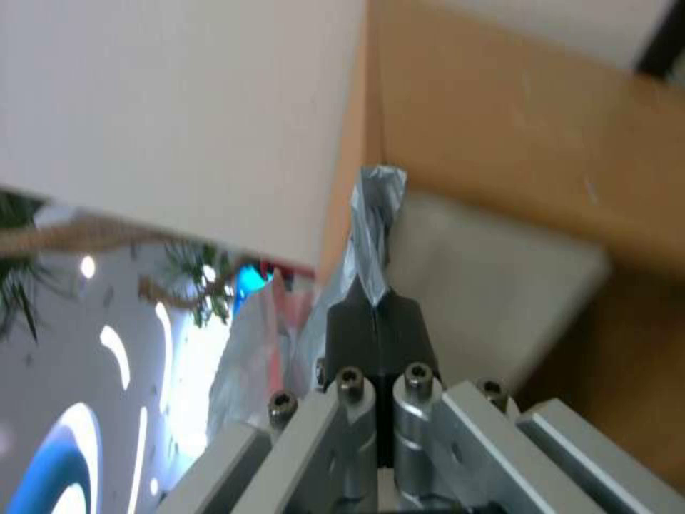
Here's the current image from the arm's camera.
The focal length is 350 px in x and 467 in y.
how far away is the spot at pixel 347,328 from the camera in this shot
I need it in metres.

approx. 0.121 meters

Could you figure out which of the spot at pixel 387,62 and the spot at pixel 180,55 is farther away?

the spot at pixel 180,55

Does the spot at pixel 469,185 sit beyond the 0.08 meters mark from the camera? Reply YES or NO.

YES

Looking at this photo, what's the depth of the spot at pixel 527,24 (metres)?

approx. 0.480 meters

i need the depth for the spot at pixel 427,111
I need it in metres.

approx. 0.240 meters

